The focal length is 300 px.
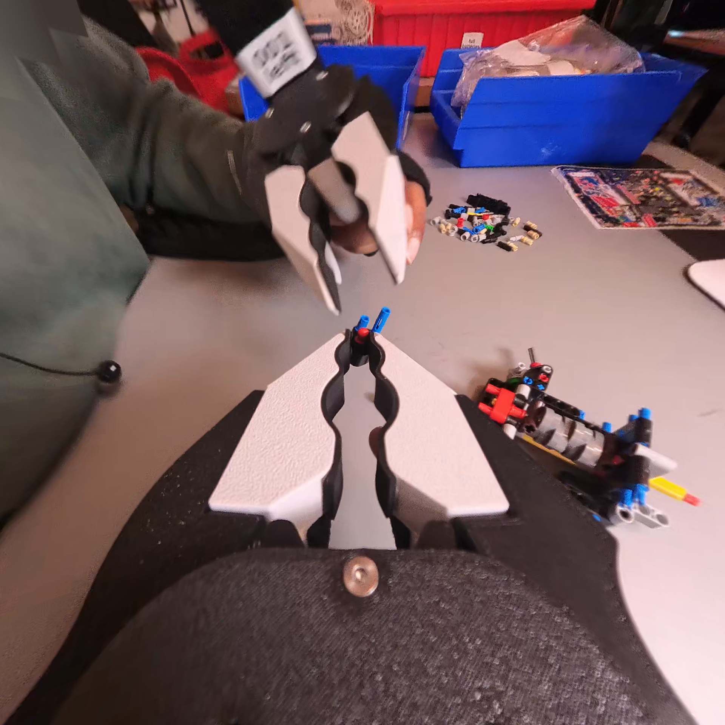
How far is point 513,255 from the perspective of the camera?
0.318 m

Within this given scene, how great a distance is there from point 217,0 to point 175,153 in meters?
0.197

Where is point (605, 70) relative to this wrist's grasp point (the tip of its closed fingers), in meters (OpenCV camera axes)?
(0.326, -0.378, 0.256)

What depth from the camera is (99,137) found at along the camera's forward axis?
11.17 inches

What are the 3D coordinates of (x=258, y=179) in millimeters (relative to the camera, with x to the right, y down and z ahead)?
(-64, -112, 187)

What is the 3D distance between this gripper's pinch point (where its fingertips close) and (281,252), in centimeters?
21.2

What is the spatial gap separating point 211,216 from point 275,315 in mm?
161

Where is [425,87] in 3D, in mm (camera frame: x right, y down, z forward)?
(124, -538, 594)

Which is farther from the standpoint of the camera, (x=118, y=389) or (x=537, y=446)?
(x=118, y=389)

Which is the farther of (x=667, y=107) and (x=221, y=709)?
(x=667, y=107)

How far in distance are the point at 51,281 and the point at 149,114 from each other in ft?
0.678

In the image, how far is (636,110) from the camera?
1.304 feet

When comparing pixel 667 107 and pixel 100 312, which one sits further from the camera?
pixel 667 107

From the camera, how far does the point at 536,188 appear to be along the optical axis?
411 mm

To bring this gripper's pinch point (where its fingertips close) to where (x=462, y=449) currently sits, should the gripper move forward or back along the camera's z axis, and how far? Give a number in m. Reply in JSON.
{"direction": "back", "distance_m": 0.076}

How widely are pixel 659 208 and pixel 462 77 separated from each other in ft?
1.086

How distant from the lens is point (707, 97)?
1524 millimetres

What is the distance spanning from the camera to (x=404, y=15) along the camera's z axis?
56.3 cm

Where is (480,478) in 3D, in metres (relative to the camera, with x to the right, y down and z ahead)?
(0.027, 0.027, 0.069)

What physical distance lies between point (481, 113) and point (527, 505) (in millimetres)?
498

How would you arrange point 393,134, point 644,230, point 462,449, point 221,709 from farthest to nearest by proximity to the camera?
point 644,230 > point 393,134 > point 462,449 > point 221,709

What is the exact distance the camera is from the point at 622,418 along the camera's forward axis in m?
0.204

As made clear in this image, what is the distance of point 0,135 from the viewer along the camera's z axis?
193 millimetres

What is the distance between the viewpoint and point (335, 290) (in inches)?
6.13

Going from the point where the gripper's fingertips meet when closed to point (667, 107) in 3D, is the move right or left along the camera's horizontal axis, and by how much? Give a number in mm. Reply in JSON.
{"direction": "right", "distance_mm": 397}

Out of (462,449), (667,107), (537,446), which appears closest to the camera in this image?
(462,449)

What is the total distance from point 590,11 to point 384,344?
3.956 metres
